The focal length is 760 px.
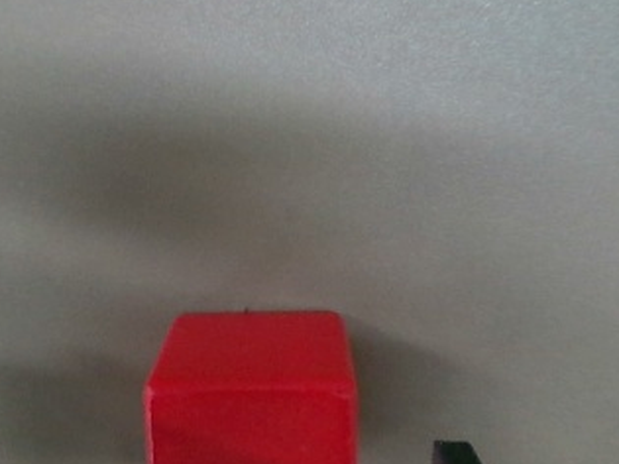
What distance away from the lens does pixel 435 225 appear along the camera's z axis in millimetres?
208

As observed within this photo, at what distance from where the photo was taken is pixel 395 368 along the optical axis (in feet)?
0.72

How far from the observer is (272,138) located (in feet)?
0.66

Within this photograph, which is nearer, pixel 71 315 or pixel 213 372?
pixel 213 372

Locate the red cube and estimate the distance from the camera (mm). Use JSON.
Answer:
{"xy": [252, 441], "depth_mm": 163}

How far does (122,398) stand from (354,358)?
67mm

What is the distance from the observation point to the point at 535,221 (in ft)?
0.68

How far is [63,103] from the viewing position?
196 millimetres

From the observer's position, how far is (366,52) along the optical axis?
195 mm

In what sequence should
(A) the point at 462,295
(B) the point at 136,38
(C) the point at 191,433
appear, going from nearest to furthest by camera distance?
(C) the point at 191,433 < (B) the point at 136,38 < (A) the point at 462,295

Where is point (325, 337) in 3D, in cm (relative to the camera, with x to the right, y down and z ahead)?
(0.4, 2.5, 19.0)

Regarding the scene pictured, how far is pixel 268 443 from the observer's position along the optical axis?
6.42 inches

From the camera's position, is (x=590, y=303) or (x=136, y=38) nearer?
(x=136, y=38)

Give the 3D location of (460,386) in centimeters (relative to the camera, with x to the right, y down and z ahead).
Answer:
(4.2, 4.3, 22.1)

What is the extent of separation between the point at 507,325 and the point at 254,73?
0.321 ft

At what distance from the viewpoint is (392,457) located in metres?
0.23

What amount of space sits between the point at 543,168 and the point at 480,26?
0.04 m
